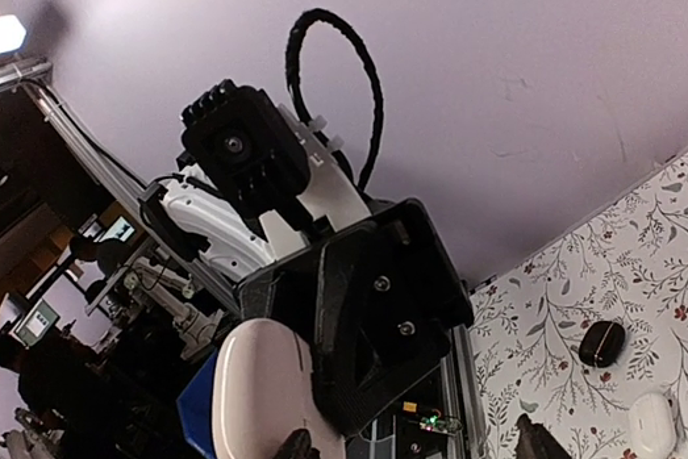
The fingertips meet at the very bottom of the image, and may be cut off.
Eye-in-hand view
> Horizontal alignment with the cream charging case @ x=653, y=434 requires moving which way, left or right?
right
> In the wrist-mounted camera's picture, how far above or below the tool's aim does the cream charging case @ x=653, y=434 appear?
down by 20.9 centimetres
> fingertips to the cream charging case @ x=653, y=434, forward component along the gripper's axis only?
around 14.0 centimetres
